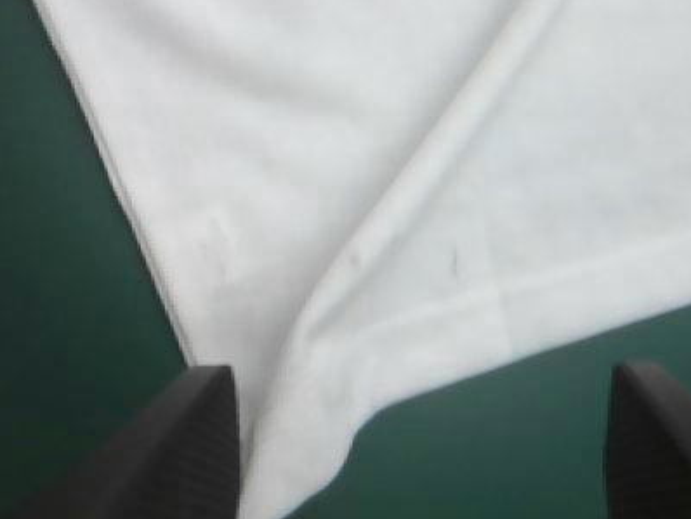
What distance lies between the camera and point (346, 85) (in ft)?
0.784

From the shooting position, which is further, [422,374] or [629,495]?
[422,374]

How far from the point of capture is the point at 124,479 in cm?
8.9

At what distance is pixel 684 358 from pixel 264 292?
133mm

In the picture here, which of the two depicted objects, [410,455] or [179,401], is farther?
[410,455]

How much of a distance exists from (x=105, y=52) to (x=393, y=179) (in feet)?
0.272

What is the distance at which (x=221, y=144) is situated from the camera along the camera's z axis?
231 millimetres

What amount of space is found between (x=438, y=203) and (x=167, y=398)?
0.152m

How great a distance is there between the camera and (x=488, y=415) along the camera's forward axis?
252mm

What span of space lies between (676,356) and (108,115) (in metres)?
0.182

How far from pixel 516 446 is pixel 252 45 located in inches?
5.42

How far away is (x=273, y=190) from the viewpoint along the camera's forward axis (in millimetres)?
236

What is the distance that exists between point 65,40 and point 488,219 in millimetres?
124

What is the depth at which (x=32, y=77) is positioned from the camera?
0.730 feet

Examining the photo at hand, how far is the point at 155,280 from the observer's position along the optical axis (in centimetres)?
23.1

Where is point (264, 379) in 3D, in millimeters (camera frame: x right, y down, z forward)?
(-21, 32, 237)

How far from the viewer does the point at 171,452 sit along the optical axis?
96mm

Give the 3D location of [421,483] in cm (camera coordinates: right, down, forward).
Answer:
(2.2, 6.4, 24.9)

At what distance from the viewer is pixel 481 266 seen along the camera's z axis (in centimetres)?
25.1

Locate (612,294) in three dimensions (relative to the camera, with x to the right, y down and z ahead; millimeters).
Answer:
(82, 11, 260)

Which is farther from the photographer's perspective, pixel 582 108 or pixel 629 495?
pixel 582 108
